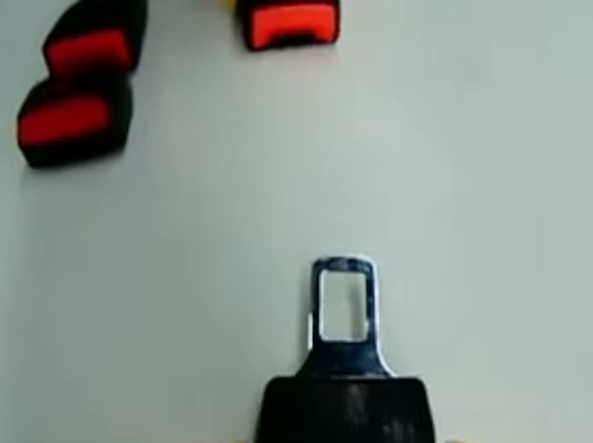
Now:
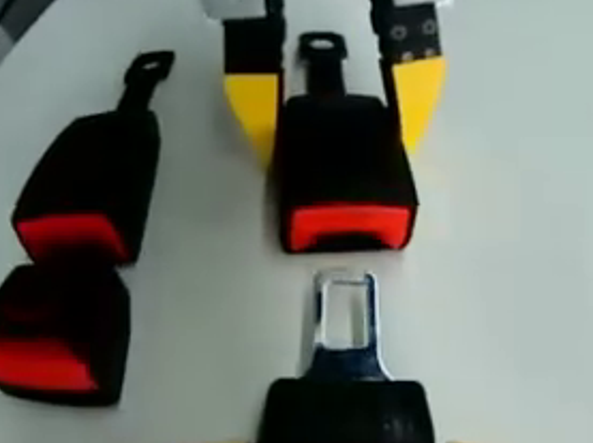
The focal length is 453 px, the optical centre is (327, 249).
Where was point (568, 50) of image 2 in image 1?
out of view
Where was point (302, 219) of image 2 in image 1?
[260, 22]
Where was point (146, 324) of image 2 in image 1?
[144, 110]
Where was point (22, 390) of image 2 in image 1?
[47, 148]
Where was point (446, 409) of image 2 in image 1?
[379, 140]
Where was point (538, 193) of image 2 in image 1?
[449, 21]
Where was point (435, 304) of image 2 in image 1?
[365, 80]
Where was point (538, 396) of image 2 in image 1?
[456, 136]
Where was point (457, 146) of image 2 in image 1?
out of view
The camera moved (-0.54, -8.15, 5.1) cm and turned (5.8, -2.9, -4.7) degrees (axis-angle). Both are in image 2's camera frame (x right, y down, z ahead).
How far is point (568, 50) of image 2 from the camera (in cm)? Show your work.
Same point in image 1: out of view, so can't triangulate
Depth ≈ 30.1 cm
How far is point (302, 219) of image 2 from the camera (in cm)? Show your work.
Same point in image 1: (260, 22)
Lens distortion: too large to triangulate
Depth ≈ 16.1 cm
